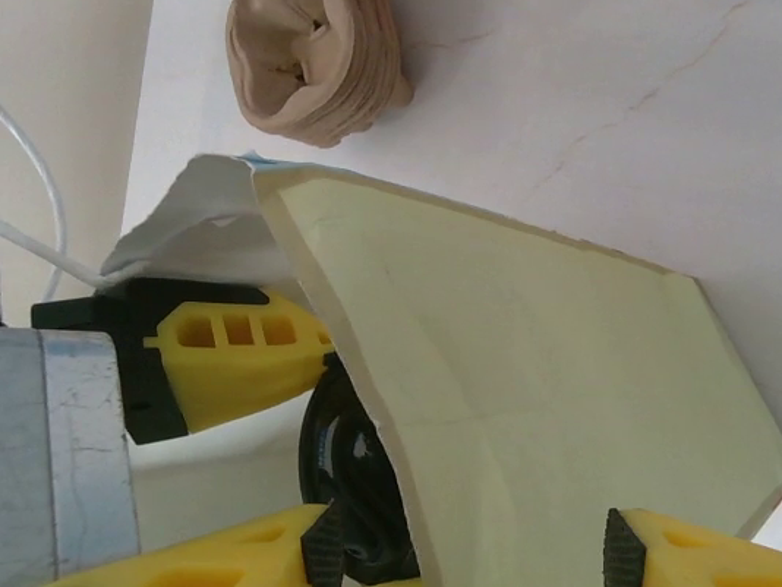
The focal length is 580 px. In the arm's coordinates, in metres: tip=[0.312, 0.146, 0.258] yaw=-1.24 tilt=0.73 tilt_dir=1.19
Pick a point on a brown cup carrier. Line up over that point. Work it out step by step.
Brown cup carrier: at (314, 44)
Going straight down, the gripper lands at: (702, 406)
Error right in the picture ≈ -0.263 m
Error up in the picture ≈ 0.225 m
Picture right, in the arm's axes = (cos(yaw), sin(yaw)) = (cos(-1.24), sin(-1.24)) = (0.325, -0.946)
Picture up, in the arm's axes = (-sin(yaw), cos(yaw)) = (0.946, 0.325)
Move = error right * picture right + error up * picture up = -0.263 * (0.325, -0.946) + 0.225 * (0.946, 0.325) = (0.127, 0.322) m
Goal = tip + move = (0.312, 0.146) + (0.127, 0.322) = (0.439, 0.468) m
Length of the move = sqrt(0.127^2 + 0.322^2) = 0.346 m
Lined up already (within 0.02 m)? 0.346 >= 0.02, so no
